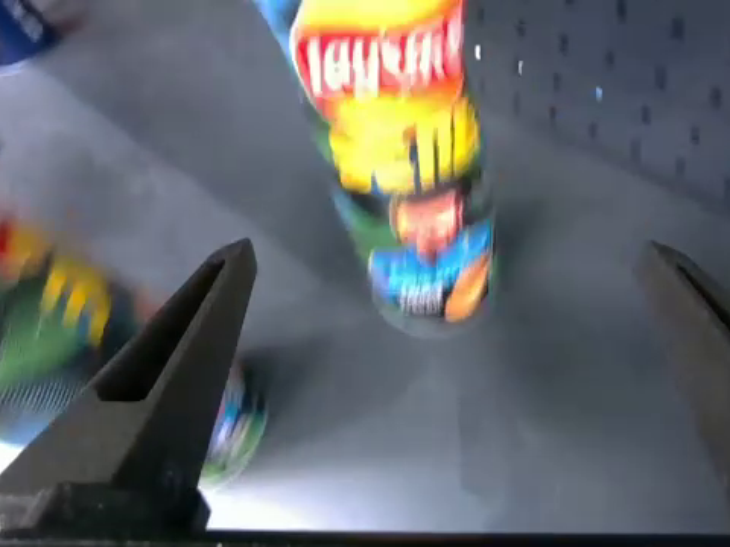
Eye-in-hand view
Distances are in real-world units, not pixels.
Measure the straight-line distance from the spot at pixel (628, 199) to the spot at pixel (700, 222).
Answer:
About 1.4 inches.
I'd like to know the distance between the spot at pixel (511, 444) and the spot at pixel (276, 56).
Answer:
I get 12.7 inches.
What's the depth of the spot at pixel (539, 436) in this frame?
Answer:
It's 8.2 inches away.
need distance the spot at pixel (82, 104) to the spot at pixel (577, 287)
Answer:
Just about 15.3 inches.
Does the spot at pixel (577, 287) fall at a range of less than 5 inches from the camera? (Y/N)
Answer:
N
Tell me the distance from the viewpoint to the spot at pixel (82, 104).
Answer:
It's roughly 16.0 inches from the lens.
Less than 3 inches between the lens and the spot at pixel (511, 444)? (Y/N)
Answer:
N
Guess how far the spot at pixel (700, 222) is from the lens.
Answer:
Looks like 9.5 inches.
